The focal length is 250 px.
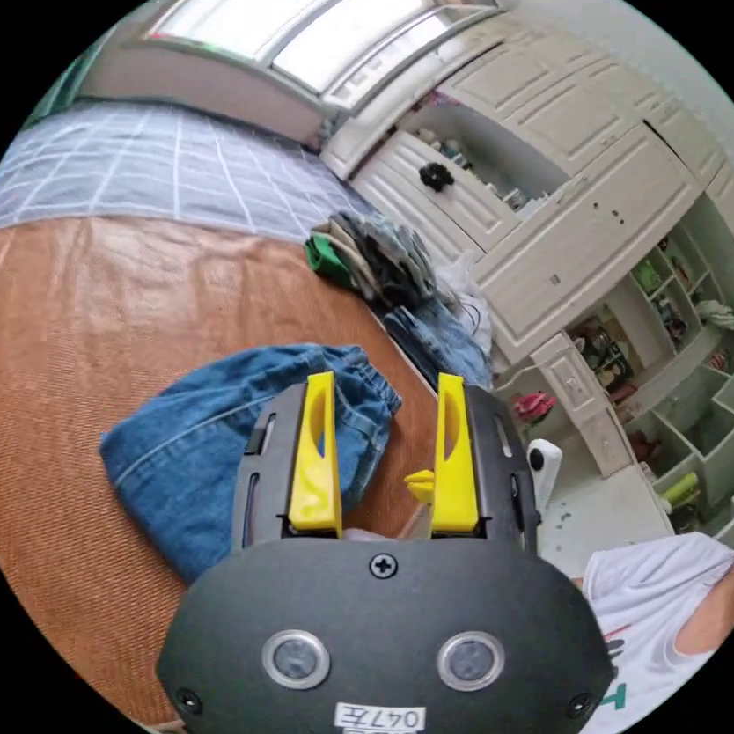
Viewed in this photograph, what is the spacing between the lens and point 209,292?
2.367ft

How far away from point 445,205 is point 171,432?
10.396 ft

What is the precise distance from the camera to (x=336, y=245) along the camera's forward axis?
1306mm

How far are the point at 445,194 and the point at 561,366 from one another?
2353 millimetres

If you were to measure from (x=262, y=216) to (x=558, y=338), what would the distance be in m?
2.773

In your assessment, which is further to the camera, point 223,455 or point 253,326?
point 253,326

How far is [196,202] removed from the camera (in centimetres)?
91.8

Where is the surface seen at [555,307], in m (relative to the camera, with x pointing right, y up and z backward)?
(1.964, 0.647, -2.095)

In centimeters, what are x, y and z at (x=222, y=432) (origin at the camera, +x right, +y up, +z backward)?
(-30.2, -13.2, -45.7)

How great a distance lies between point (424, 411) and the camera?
1.117 m

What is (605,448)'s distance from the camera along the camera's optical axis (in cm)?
209.7

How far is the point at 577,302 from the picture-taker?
76.99 inches

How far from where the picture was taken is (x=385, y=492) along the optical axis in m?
0.722

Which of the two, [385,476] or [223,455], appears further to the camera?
[385,476]

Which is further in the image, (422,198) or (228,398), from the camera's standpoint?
(422,198)

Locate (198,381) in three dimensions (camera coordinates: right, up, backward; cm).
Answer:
(-38.7, -3.0, -49.7)

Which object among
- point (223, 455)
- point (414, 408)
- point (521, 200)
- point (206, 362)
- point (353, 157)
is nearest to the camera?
point (223, 455)

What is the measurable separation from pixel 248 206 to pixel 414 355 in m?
1.325

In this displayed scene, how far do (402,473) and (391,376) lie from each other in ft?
1.467

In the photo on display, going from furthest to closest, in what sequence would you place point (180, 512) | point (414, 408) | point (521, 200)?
point (521, 200), point (414, 408), point (180, 512)

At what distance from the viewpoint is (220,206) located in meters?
1.039

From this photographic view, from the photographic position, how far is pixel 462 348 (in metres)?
1.540

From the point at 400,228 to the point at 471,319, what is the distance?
104.3cm
